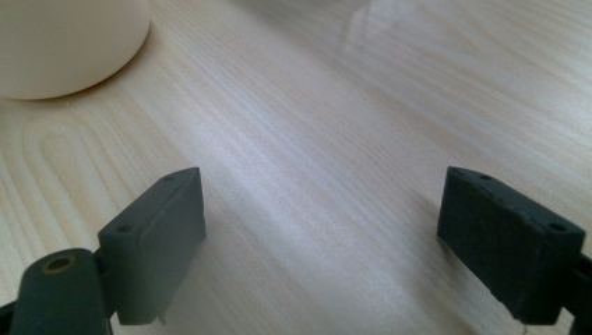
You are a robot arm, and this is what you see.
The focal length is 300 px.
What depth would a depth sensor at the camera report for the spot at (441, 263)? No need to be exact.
~10 centimetres.
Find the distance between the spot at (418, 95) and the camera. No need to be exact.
~13 centimetres.
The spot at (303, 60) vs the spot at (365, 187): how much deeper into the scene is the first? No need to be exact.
~3 centimetres.
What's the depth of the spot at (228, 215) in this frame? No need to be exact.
~10 centimetres.
